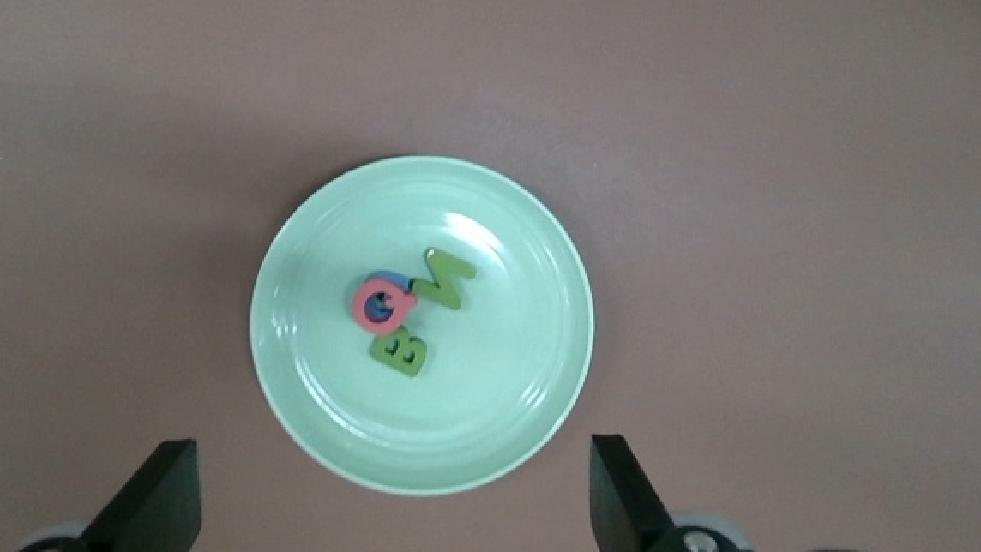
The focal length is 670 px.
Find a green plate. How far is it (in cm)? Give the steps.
Location: (446, 427)
Endpoints: (251, 325), (592, 325)
Apparent size = 592 - 251 = 341 px
Real size ≈ 19.7 cm
Depth = focal length · real size / apparent size = 670 · 19.7 / 341 = 38.7 cm
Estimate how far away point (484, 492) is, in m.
0.41
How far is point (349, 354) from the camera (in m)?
0.40
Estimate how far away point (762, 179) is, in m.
0.41
